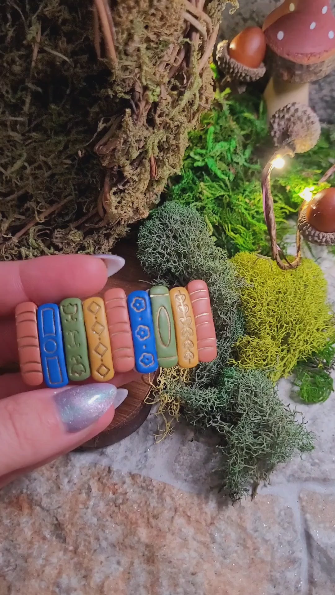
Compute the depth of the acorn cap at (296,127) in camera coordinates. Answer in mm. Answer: 261 millimeters
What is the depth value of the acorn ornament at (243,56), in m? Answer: 0.254 meters
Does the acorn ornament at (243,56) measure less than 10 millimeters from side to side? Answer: no
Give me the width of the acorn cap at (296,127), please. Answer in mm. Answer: 21 millimeters
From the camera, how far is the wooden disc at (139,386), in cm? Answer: 25.5 centimeters
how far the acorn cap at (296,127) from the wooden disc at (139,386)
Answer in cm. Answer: 12.3 centimeters
